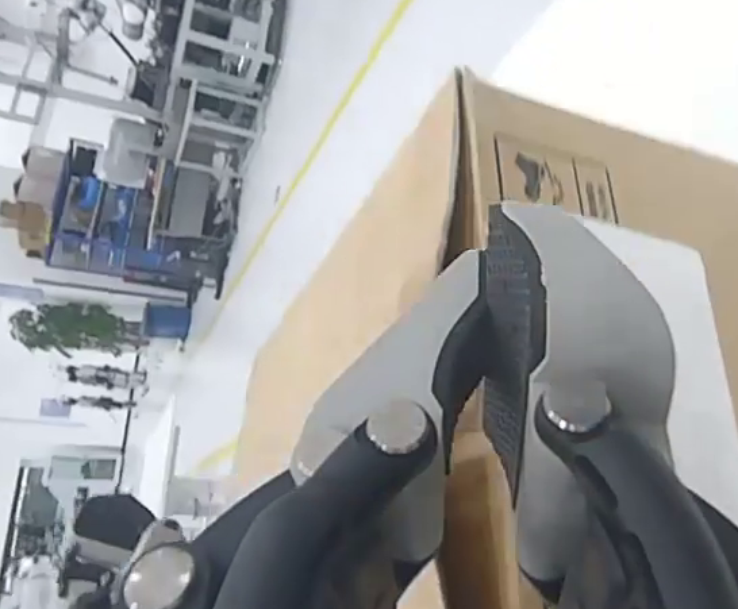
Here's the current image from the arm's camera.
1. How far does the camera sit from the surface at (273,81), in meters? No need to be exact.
It's about 5.09 m away.
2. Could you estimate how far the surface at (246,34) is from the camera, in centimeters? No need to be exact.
About 498 cm from the camera.
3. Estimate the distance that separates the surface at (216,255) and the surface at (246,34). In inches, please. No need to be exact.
71 in or so.
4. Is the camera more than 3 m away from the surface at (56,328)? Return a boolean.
true
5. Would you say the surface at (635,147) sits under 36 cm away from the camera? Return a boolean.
true
